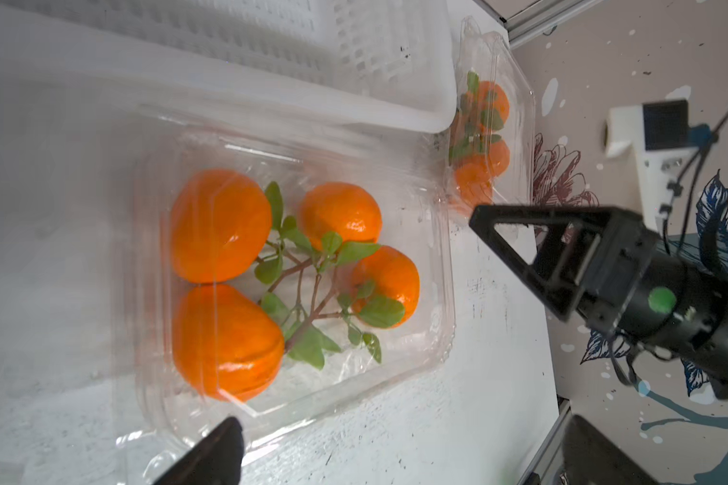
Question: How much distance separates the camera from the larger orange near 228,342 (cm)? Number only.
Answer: 15.9

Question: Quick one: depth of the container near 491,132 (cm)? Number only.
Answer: 40.5

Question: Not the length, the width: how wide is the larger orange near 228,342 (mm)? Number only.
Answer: 60

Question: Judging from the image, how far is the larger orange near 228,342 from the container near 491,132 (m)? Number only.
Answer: 0.362

